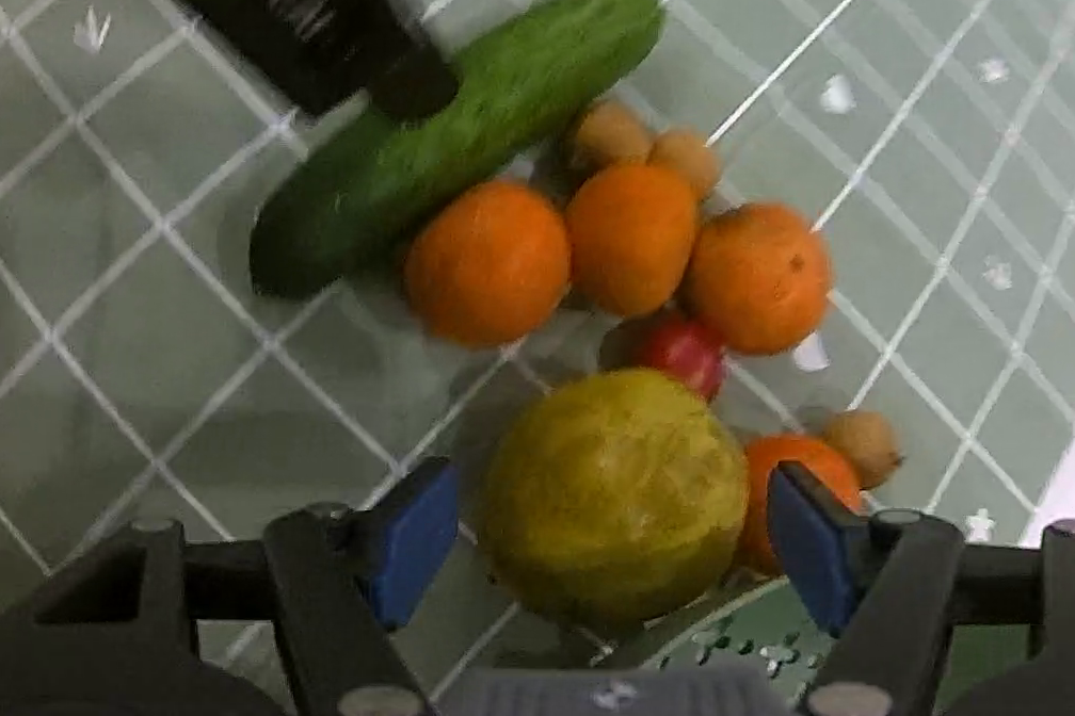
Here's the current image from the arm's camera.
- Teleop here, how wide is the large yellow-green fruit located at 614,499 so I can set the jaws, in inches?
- ~2.6in
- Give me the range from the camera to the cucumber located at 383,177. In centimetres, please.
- ~20.2cm
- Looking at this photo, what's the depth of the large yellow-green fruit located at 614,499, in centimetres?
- ~17.5cm
